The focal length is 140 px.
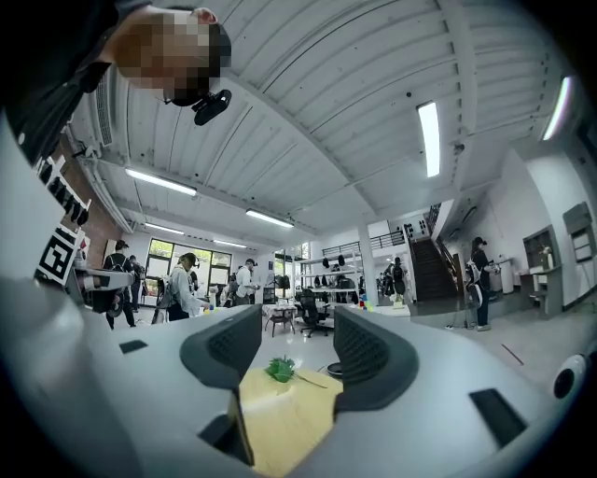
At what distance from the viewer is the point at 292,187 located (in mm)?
2528

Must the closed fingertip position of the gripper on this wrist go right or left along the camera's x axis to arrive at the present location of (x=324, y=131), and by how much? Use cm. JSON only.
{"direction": "right", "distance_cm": 34.4}

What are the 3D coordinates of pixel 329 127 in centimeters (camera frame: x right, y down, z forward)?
(39.8, -132.0, 142.8)

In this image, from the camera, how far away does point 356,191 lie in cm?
231.1

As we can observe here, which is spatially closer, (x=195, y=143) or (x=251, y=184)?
(x=195, y=143)

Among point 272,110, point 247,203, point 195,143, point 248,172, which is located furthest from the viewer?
point 247,203

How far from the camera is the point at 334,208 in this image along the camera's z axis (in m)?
3.255

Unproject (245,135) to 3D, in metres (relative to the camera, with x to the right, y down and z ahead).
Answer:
(-0.651, -1.285, 1.511)

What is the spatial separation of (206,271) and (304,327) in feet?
13.804

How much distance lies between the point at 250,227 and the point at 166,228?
2524mm

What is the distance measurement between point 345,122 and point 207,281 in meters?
6.194

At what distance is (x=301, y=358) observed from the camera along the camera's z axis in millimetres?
1780

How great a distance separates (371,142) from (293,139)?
1066 millimetres

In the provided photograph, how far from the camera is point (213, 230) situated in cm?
392.1

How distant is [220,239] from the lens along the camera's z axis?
456.9cm

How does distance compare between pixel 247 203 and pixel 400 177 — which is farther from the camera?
pixel 247 203

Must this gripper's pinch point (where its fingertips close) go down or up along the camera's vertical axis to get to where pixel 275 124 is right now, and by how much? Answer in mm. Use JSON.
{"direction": "up", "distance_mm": 1383}

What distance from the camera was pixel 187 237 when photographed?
4566mm

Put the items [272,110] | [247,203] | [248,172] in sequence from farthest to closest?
[247,203] → [248,172] → [272,110]

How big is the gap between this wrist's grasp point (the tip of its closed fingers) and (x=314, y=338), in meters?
3.236

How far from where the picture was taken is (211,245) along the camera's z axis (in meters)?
5.096

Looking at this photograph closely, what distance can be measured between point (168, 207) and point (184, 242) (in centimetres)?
221.6

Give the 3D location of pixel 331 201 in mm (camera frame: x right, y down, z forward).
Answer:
(752, -764, 2943)

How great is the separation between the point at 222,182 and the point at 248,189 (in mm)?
499

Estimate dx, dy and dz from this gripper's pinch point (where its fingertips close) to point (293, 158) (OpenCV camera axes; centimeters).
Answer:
(-4.4, -120.1, 179.8)

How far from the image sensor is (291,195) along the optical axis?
2.770 metres
